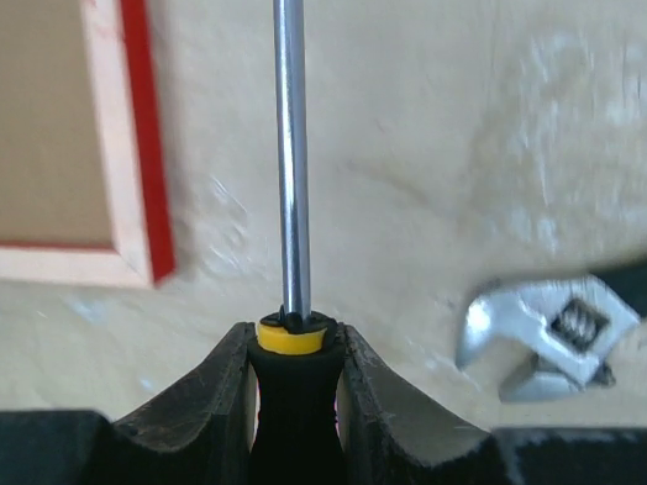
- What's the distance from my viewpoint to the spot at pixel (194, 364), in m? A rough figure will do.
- 0.25 meters
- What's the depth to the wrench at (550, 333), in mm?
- 194 millimeters
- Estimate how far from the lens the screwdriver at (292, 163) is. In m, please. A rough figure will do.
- 0.12 meters
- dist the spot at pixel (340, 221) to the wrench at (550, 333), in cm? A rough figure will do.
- 9 centimeters
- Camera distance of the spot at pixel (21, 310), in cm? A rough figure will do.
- 27 centimeters
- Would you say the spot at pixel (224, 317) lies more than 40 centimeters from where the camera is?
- no
